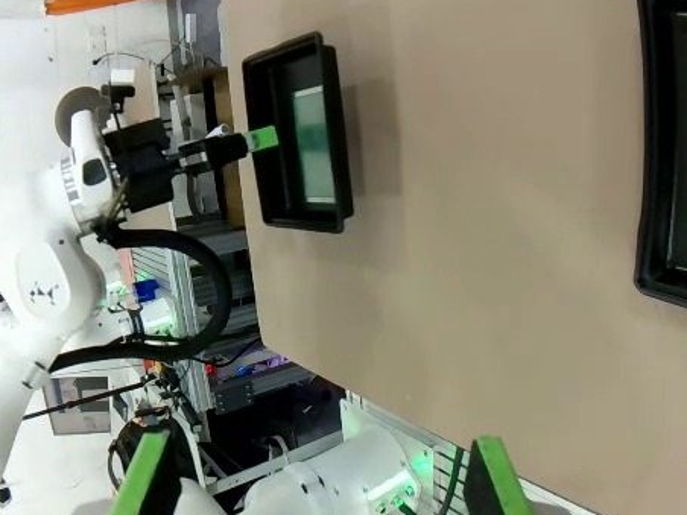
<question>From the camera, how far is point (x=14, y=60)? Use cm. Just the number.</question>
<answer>260.5</answer>
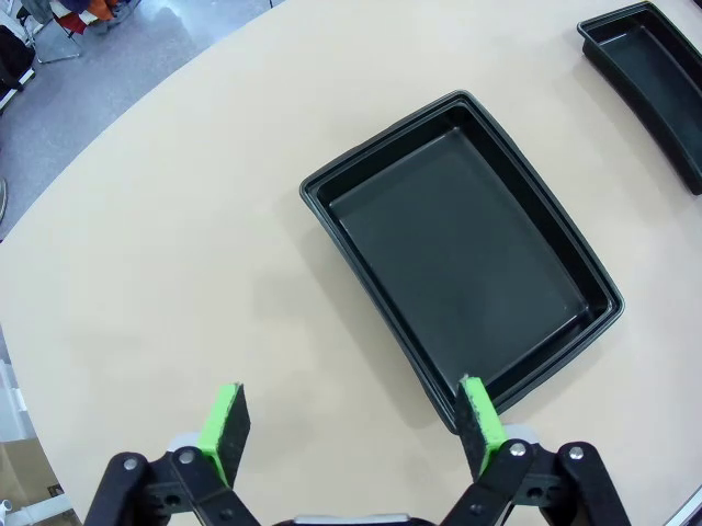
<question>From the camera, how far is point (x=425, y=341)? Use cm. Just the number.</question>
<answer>25.5</answer>
